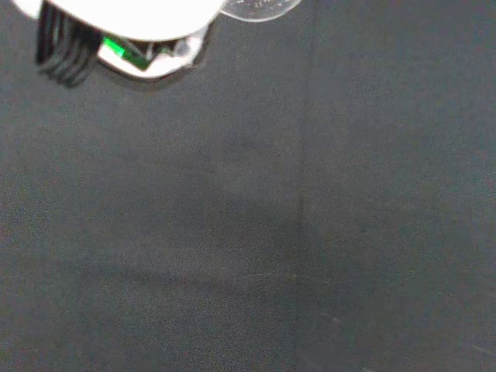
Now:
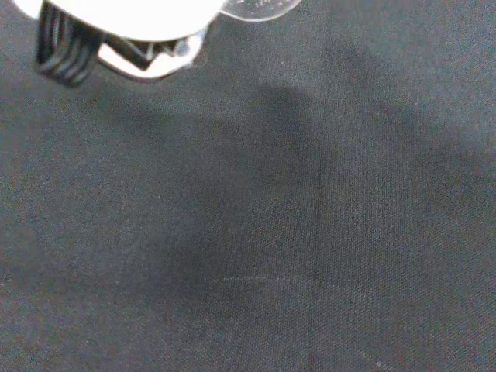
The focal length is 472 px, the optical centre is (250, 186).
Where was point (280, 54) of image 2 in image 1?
[277, 137]
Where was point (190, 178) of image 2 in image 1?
[228, 218]
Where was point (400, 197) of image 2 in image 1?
[350, 224]
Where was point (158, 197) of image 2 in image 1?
[211, 230]
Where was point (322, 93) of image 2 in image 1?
[303, 161]
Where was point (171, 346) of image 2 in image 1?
[224, 313]
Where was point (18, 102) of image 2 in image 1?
[128, 178]
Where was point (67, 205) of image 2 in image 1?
[162, 237]
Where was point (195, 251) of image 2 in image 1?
[233, 261]
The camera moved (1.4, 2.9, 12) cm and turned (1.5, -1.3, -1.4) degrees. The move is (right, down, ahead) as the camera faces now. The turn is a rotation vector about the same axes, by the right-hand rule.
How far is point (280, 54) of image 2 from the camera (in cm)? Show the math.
Match in image 1: (277, 137)
Lens distortion: small
With the camera's turn undone = (277, 137) rotated by (-1.5, 1.3, 1.4) degrees = (289, 150)
Shift in y = 150 - 54 = 96 px
Pixels from centre = 150 - 186 = -36 px
Depth = (focal length * move down - pixels from centre * move ahead) / shift = (472 * 2.9 - (-36) * 12) / 96 = (1368.8 - (-432)) / 96 = 1800.8 / 96 = 18.8 cm
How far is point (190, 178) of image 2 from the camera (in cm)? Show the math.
Match in image 1: (228, 218)
Lens distortion: small
With the camera's turn undone = (228, 218) rotated by (-1.5, 1.3, 1.4) degrees = (238, 230)
Shift in y = 230 - 178 = 52 px
Pixels from centre = 230 - 186 = 44 px
Depth = (focal length * move down - pixels from centre * move ahead) / shift = (472 * 2.9 - 44 * 12) / 52 = (1368.8 - 528) / 52 = 840.8 / 52 = 16.2 cm
